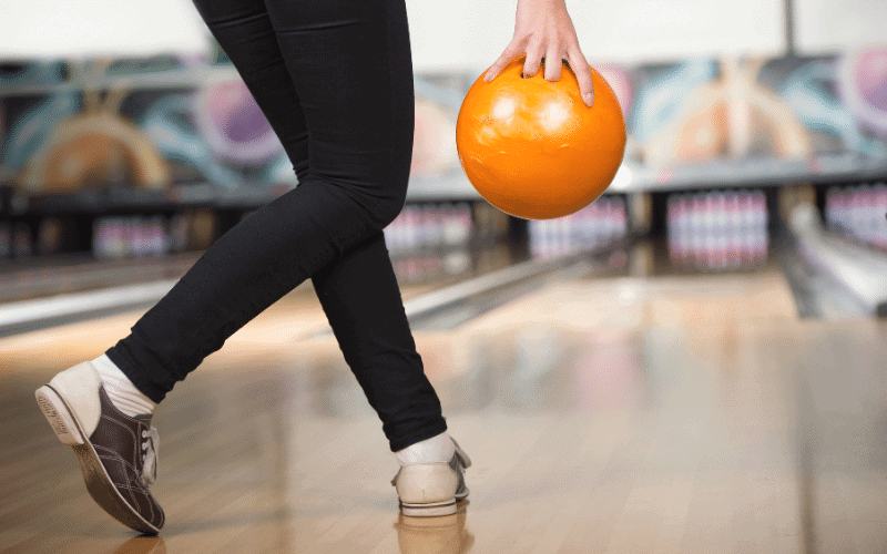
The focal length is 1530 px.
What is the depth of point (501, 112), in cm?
205.1
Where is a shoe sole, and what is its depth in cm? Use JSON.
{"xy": [89, 461], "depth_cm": 191.7}
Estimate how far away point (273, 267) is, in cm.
193.2
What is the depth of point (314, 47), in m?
1.919
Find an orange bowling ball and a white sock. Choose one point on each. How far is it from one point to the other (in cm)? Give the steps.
Orange bowling ball: pixel (540, 141), depth ~ 203.6 cm
White sock: pixel (121, 388), depth ~ 192.0 cm
Offset across the image ~ 62.3 cm
Depth offset = 203.6 - 192.0 = 11.6 cm
Total distance = sqrt(offset across the image**2 + depth offset**2) = sqrt(62.3**2 + 11.6**2) = 63.4 cm
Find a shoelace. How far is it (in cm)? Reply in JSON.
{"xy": [150, 455], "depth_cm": 198.2}
